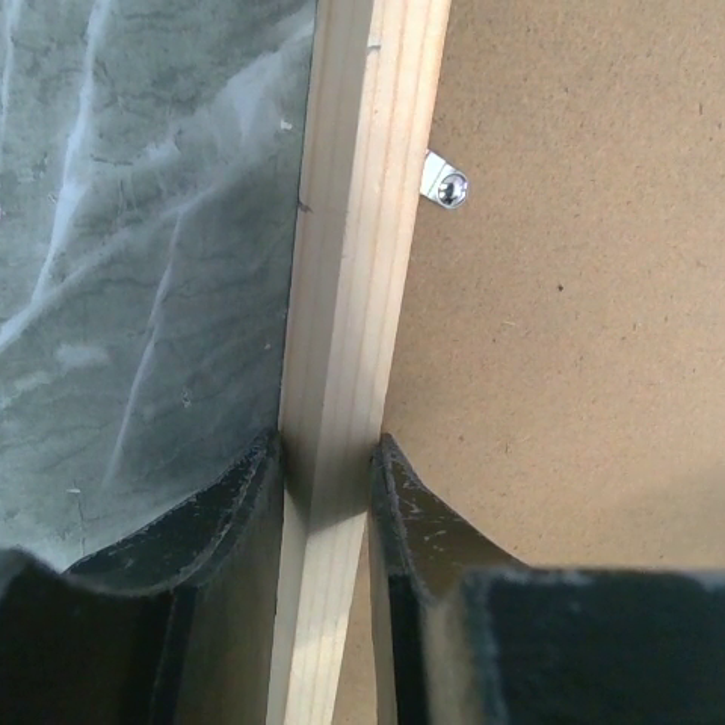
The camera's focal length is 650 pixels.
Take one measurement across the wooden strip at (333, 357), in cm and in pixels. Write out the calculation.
True span ≈ 2.2 cm
Edges: (286, 350), (390, 366)
Span in pixels = √((390 − 286)² + (366 − 350)²) = 105 px
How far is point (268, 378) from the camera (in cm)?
14.4
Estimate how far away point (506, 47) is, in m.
0.133
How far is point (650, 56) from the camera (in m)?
0.153
